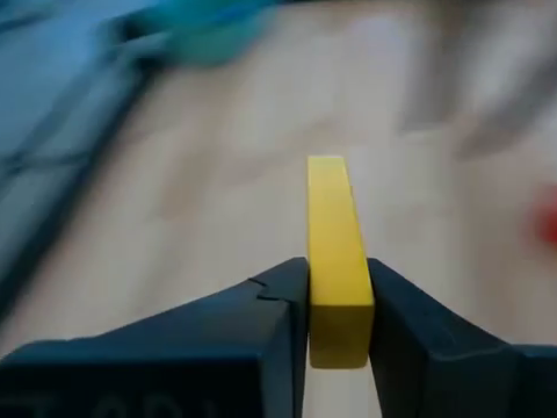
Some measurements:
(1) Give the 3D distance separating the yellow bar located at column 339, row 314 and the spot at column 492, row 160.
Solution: 28.3 cm
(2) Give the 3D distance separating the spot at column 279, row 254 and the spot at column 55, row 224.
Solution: 20.0 cm
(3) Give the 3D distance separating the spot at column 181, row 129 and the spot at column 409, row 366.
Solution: 37.2 cm
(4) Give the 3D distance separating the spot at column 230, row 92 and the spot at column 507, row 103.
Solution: 29.0 cm
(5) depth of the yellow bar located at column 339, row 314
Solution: 8.6 cm
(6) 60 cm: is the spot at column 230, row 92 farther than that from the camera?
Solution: no
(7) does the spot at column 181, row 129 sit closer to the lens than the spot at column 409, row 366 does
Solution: no
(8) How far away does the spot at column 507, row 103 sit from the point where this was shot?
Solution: 35.0 cm
